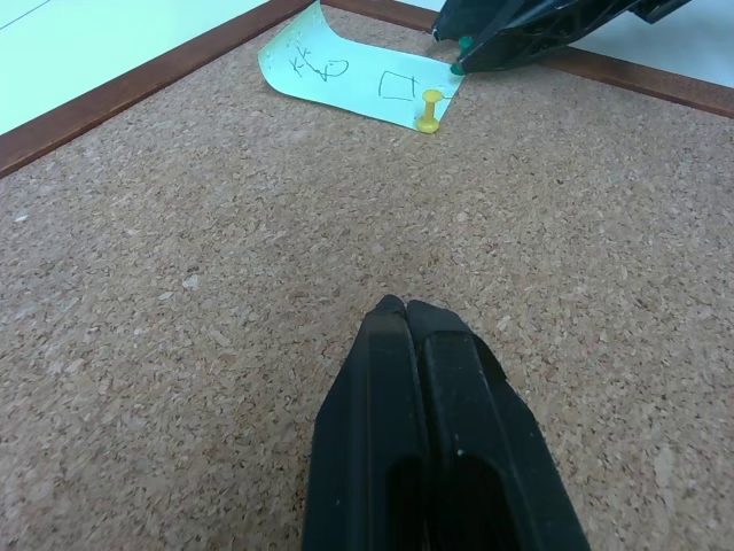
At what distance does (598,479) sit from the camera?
0.288 feet

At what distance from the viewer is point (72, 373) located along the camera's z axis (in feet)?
0.326

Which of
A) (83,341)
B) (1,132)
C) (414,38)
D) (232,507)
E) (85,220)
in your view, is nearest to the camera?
(232,507)

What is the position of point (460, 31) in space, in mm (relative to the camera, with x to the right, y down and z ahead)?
(39, -103, 188)

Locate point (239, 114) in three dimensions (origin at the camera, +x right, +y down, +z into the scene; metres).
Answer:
(-0.047, -0.059, 0.163)

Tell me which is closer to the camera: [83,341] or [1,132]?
[83,341]

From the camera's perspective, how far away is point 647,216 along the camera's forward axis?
5.26 inches

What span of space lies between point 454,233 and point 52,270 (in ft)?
0.356

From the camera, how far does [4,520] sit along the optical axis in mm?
82

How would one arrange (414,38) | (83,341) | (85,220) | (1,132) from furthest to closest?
(414,38), (1,132), (85,220), (83,341)

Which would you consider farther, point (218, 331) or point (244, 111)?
point (244, 111)

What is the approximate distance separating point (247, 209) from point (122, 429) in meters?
0.067

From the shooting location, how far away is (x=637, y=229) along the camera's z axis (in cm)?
13.0

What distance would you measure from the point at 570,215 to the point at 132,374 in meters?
0.124

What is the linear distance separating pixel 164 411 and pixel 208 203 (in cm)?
6.4

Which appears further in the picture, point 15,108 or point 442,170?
point 15,108

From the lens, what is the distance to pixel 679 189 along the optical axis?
0.141 m

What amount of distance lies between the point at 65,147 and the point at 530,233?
6.00 inches

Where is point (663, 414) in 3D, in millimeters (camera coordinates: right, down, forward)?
(63, 30, 96)

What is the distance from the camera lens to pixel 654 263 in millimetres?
122

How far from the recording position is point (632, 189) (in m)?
0.141

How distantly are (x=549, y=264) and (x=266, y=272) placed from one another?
0.075m

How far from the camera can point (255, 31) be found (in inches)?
8.06
